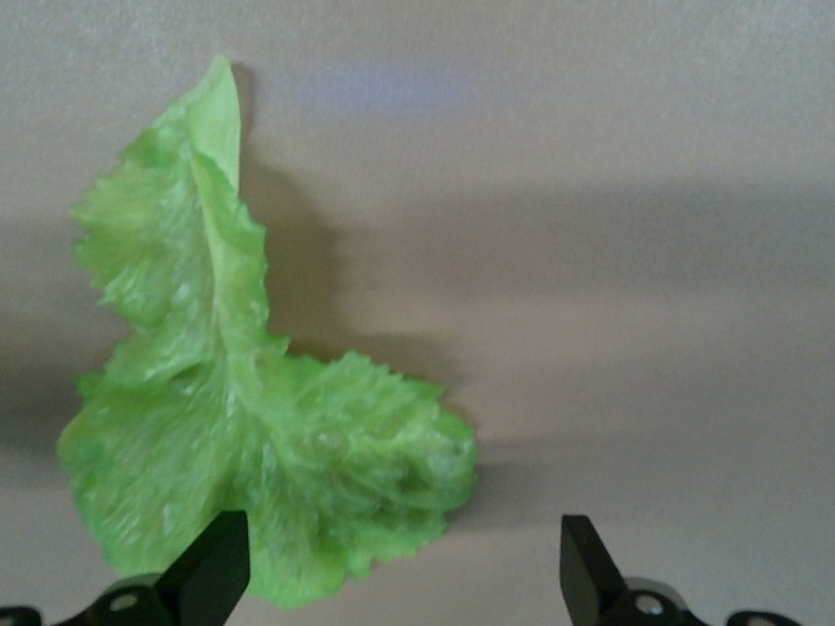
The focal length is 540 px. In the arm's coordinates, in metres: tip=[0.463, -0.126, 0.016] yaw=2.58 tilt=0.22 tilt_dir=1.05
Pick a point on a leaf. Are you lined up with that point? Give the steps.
Leaf: pixel (234, 414)
Going straight down, the gripper lands at: (410, 502)
Offset right in the picture: about -0.051 m
Offset up in the picture: about 0.036 m
Picture right, in the arm's axes = (cos(yaw), sin(yaw)) = (cos(2.58), sin(2.58)) = (-0.846, 0.533)
Picture up, in the arm's axes = (-sin(yaw), cos(yaw)) = (-0.533, -0.846)
Move = offset right * picture right + offset up * picture up = -0.051 * (-0.846, 0.533) + 0.036 * (-0.533, -0.846) = (0.024, -0.058) m
Goal = tip + move = (0.463, -0.126) + (0.024, -0.058) = (0.487, -0.184) m
Length of the move = sqrt(0.024^2 + (-0.058)^2) = 0.063 m
Lined up (within 0.02 m)? 0.063 >= 0.02, so no
